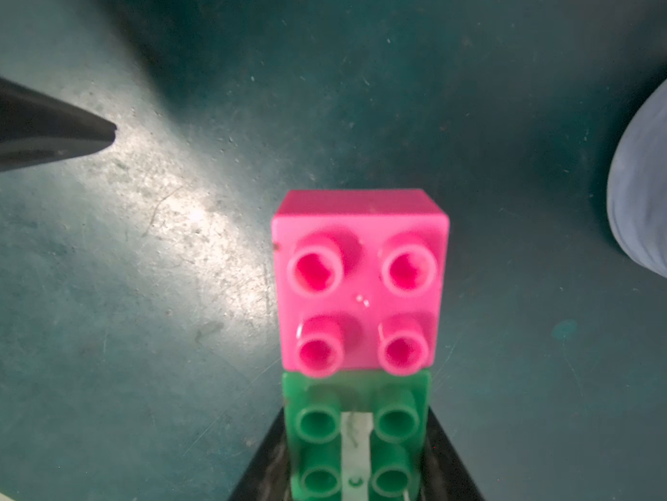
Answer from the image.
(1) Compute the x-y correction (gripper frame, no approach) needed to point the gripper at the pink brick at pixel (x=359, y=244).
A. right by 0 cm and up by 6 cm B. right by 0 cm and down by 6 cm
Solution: A
